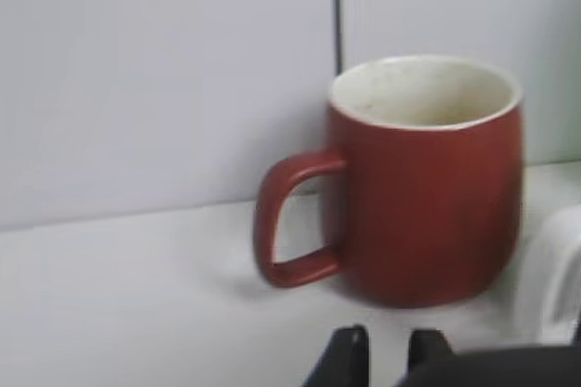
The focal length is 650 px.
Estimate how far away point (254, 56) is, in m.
0.31
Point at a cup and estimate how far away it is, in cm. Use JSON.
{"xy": [421, 158], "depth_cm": 23.4}
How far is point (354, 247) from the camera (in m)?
0.26
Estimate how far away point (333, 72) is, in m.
0.33
